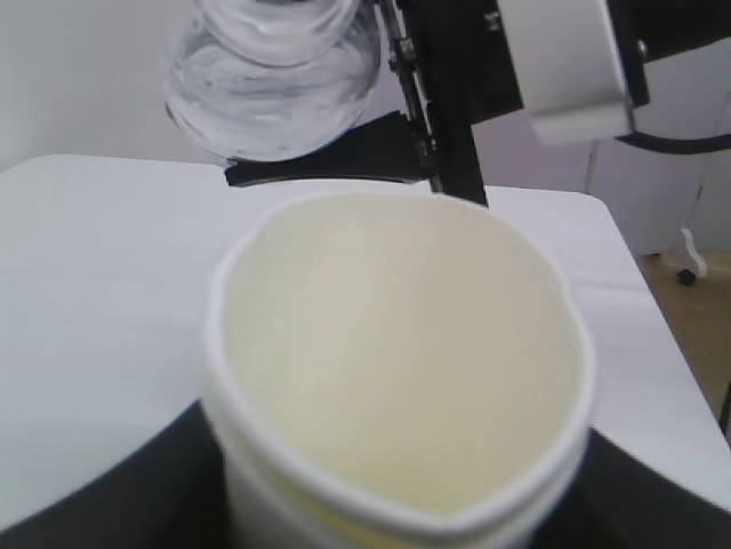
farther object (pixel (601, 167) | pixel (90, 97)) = pixel (601, 167)
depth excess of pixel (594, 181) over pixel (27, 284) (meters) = 1.214
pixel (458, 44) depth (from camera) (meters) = 0.194
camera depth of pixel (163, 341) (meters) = 0.328
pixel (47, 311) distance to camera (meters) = 0.353
